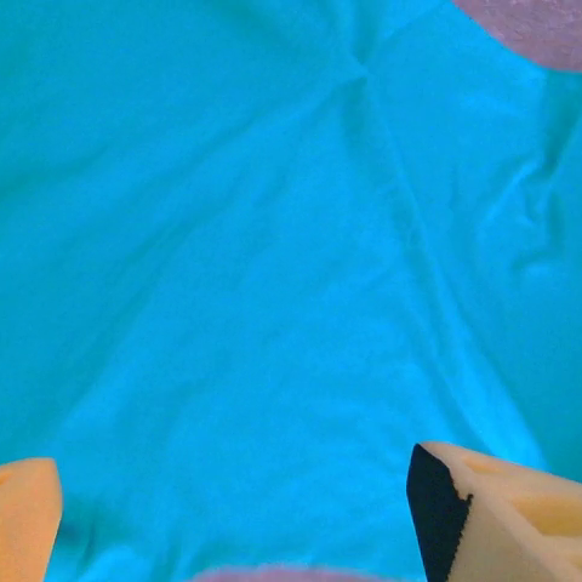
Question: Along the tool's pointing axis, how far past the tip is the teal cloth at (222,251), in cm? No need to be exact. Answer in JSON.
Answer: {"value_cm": 19}

